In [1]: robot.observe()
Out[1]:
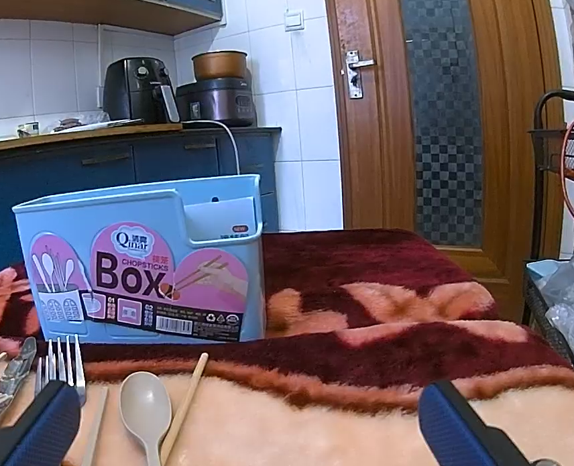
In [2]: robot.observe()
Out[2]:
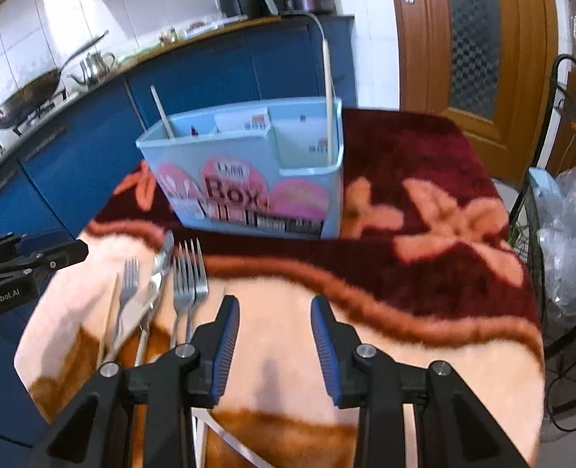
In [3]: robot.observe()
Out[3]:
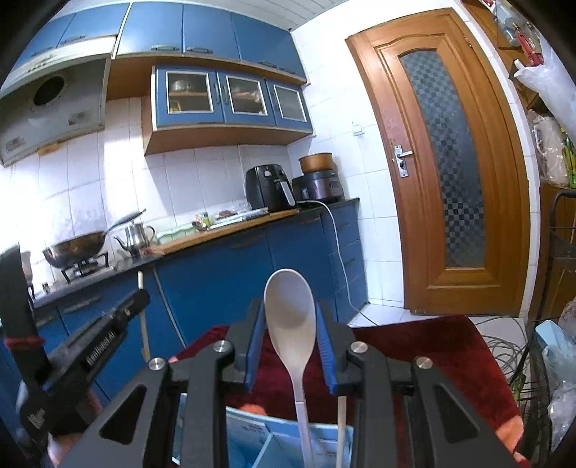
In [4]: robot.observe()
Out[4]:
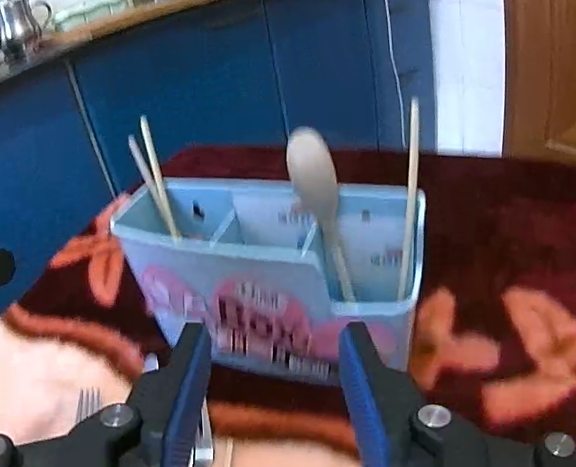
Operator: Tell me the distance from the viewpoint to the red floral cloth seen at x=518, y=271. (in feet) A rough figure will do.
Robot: 1 ft
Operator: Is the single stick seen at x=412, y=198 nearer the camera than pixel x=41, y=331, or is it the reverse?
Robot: The single stick seen at x=412, y=198
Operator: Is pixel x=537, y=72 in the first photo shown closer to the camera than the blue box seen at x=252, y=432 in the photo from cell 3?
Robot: No
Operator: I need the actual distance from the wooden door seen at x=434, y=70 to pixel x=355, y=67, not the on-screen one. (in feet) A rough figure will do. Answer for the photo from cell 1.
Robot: 1 ft
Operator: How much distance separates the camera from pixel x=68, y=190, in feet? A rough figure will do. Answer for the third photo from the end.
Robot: 2 ft
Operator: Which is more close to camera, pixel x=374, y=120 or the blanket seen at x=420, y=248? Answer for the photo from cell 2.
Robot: The blanket seen at x=420, y=248
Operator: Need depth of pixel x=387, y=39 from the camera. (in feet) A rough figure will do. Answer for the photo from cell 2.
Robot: 3 ft
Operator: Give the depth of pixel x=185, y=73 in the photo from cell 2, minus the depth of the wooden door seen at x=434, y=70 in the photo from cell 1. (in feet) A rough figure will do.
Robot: -2 ft
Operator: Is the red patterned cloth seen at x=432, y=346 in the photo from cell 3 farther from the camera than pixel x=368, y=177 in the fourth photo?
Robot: No
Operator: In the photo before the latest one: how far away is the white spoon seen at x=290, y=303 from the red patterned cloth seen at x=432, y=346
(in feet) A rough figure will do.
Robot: 1 ft
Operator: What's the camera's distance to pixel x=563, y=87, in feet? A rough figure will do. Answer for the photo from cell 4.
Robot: 4 ft
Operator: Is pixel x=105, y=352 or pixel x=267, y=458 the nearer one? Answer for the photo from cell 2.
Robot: Pixel x=267, y=458
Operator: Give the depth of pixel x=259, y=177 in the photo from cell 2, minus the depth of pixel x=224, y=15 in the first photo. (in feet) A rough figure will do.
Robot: -5 ft
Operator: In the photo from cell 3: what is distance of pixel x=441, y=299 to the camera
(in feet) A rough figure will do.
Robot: 4 ft
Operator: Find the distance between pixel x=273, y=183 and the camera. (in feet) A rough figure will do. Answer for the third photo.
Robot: 4 ft
